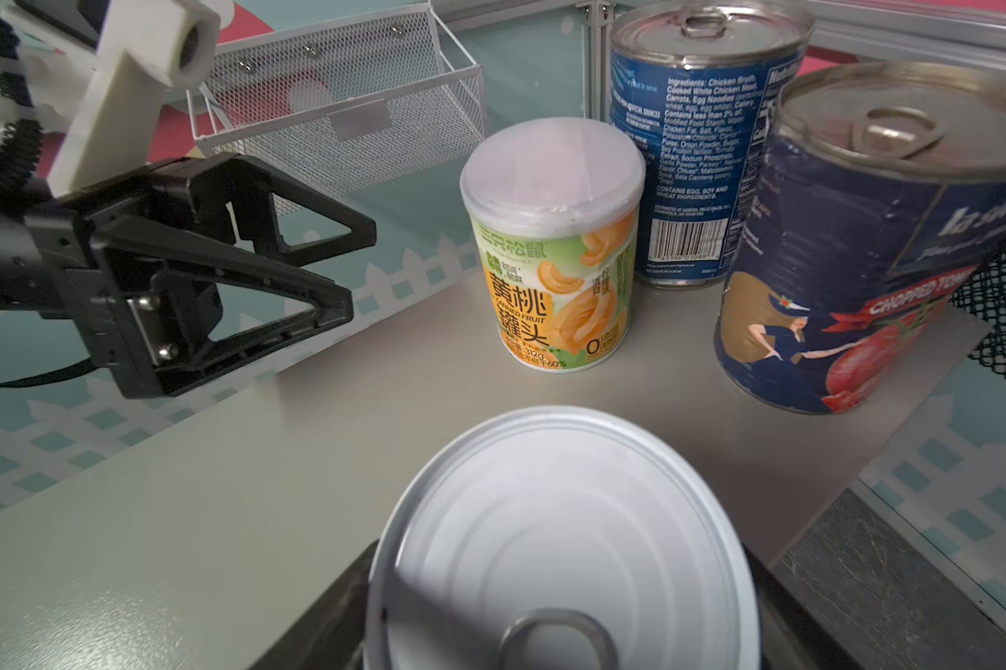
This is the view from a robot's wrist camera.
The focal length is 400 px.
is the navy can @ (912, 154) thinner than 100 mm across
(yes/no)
Yes.
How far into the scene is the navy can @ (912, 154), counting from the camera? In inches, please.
4.2 in.
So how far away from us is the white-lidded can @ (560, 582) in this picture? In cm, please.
7.4 cm.
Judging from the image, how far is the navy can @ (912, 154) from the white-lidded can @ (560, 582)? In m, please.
0.135 m.
